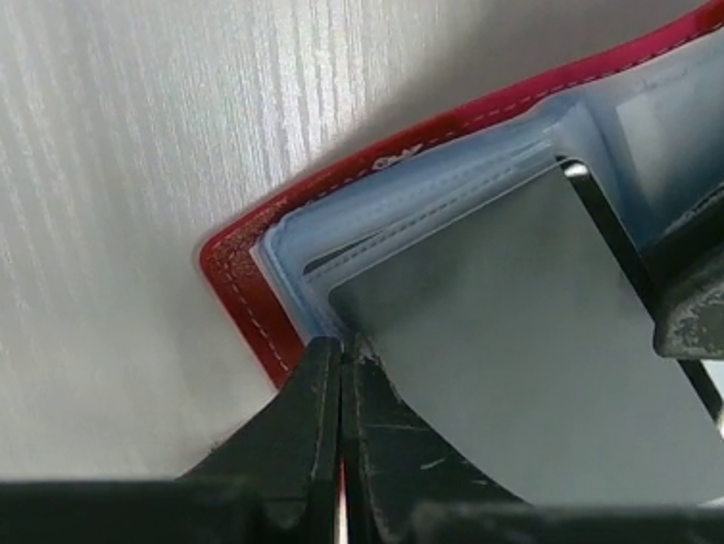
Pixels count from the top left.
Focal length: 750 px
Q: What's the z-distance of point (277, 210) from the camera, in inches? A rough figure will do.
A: 6 in
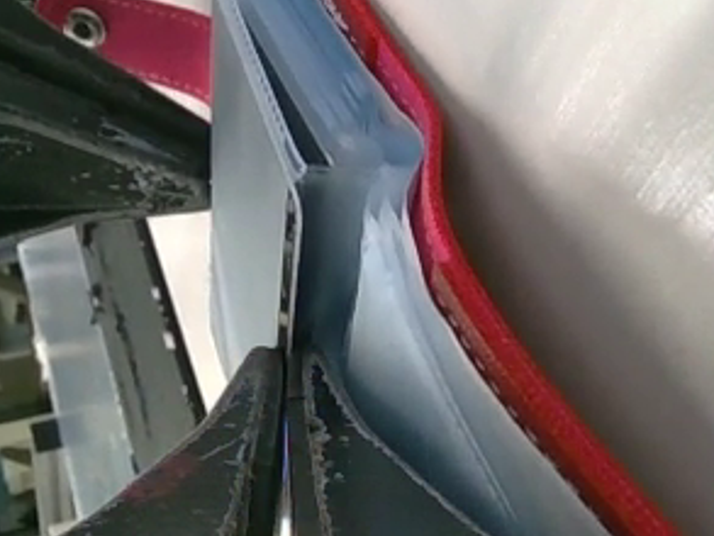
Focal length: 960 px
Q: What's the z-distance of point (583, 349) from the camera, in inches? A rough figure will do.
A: 4 in
